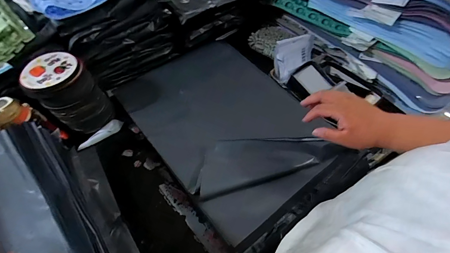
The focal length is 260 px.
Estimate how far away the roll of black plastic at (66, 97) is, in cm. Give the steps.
Opposite edges: (31, 60), (109, 122)
Physical size ≈ 27.0 cm
Size in pixels = √((109 - 31)² + (122 - 60)²) = 100 px
Depth = focal length · physical size / size in pixels = 260 · 27.0 / 100 = 70.2 cm
